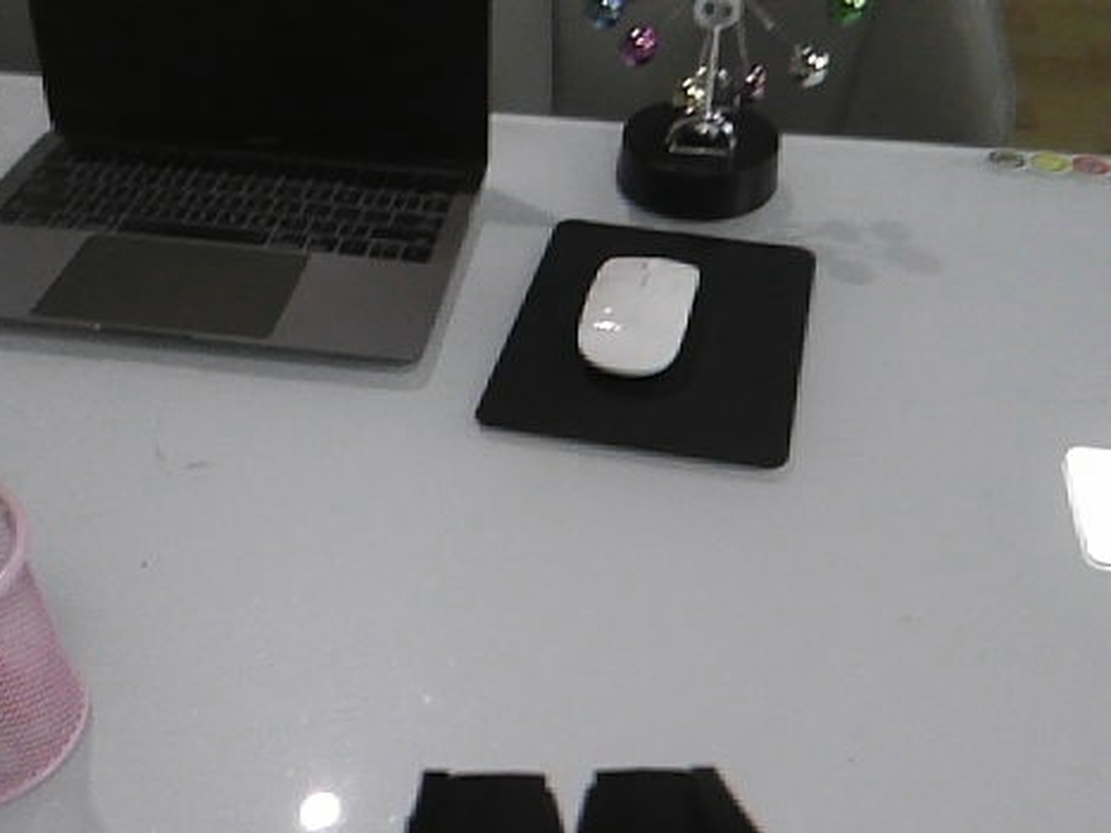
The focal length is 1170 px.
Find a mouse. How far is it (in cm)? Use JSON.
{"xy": [636, 310], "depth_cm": 64.7}
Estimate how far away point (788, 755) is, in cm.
47.1
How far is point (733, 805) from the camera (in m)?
0.109
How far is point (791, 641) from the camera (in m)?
0.513
